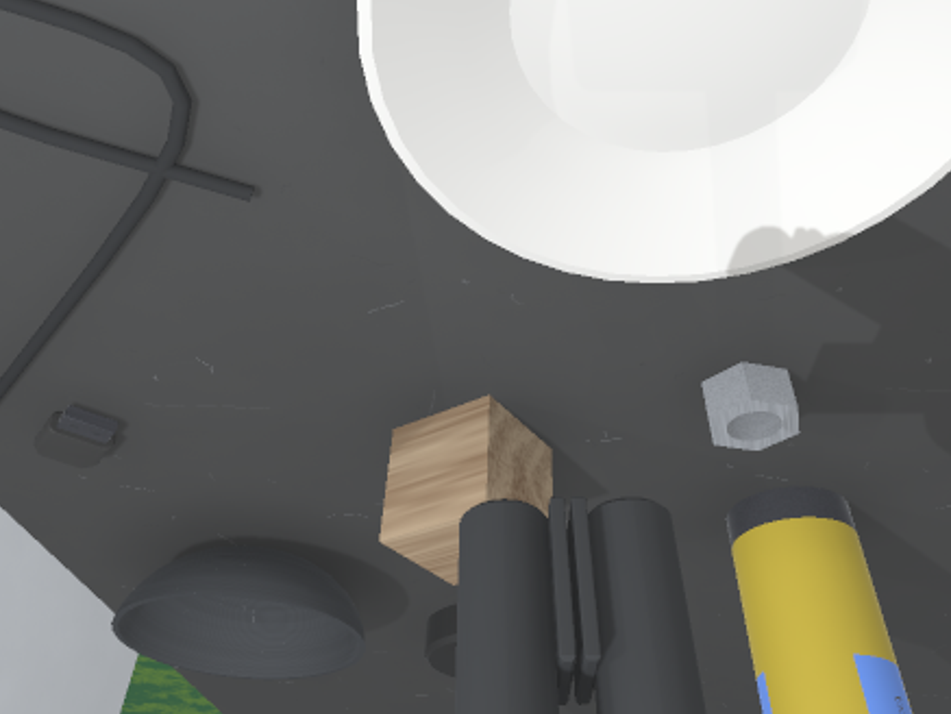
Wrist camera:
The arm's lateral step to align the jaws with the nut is 0.083 meters right.
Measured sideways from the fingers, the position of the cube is 0.025 meters left.
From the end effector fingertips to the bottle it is 0.265 meters.
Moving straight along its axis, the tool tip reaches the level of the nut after 0.114 meters.
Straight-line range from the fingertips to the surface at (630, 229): 0.124 meters.
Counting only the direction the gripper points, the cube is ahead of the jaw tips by 0.100 meters.
